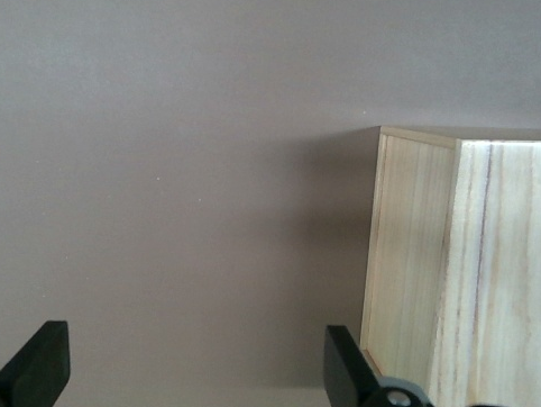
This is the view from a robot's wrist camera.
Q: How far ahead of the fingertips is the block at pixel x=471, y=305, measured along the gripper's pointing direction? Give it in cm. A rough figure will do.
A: 26 centimeters
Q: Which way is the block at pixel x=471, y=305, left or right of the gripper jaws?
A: right
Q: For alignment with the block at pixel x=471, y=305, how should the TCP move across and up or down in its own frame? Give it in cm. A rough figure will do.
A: right: 26 centimeters, down: 8 centimeters
